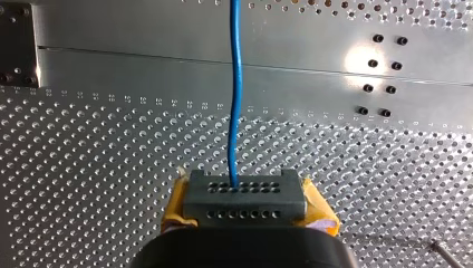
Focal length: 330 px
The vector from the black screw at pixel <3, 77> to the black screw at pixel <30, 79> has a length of 3.3cm.
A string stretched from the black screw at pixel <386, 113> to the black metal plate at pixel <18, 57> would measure 47.0cm.
